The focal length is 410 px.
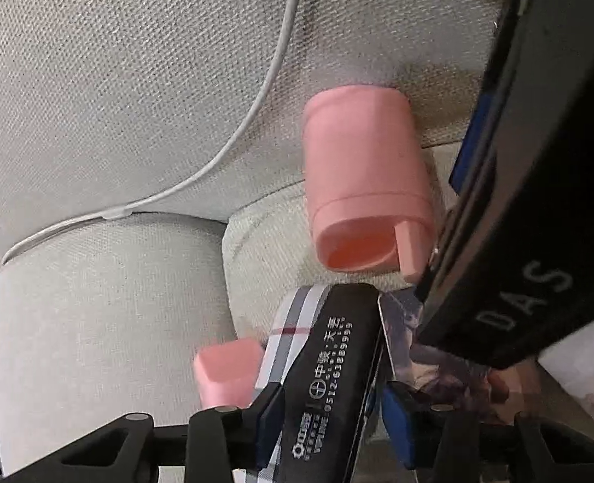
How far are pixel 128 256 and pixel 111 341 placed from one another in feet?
0.179

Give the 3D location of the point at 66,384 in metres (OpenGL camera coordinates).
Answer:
(-0.149, -0.084, -0.222)

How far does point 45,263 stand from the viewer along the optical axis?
249 mm

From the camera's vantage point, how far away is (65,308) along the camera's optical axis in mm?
237

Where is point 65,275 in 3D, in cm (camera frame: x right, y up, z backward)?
(-15.5, -1.7, -24.4)

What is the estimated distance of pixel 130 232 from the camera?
0.255 metres

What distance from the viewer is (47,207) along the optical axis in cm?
23.9

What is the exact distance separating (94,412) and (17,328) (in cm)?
9.2

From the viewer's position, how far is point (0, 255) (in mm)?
287

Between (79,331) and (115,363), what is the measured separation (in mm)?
33

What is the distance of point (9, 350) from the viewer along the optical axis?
0.238m

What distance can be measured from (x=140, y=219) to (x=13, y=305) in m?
0.119

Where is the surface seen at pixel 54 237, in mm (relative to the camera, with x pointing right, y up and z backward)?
(-171, 9, -256)

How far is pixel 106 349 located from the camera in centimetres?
23.0

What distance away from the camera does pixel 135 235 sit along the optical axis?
255 millimetres

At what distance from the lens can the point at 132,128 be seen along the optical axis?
18.8 centimetres
